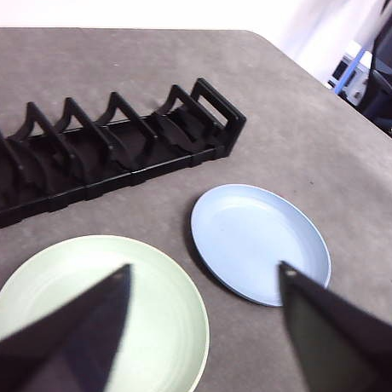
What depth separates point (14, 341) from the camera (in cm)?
8.2

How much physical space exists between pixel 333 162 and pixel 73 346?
737 millimetres

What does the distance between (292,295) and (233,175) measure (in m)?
0.515

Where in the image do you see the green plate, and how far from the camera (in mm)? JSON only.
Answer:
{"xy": [156, 321], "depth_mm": 403}

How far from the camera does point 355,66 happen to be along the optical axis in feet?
4.289

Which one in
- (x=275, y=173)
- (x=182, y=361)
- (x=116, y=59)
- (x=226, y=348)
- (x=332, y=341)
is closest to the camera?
(x=332, y=341)

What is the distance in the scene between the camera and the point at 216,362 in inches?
15.61

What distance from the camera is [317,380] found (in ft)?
0.327

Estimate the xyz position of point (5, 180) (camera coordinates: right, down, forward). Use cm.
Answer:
(-21.5, -1.8, 44.5)

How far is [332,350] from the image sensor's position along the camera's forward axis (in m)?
0.090

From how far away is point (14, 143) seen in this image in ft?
1.574

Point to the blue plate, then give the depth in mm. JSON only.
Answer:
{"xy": [258, 241], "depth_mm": 535}

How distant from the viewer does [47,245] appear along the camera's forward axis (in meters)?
0.429

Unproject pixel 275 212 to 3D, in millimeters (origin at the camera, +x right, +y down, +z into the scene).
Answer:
(121, 25, 583)

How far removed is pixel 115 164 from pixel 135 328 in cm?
22.0

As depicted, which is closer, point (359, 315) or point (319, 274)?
point (359, 315)

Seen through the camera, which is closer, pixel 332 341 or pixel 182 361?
pixel 332 341

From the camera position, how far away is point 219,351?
1.335ft

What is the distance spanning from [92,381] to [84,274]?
0.329 m
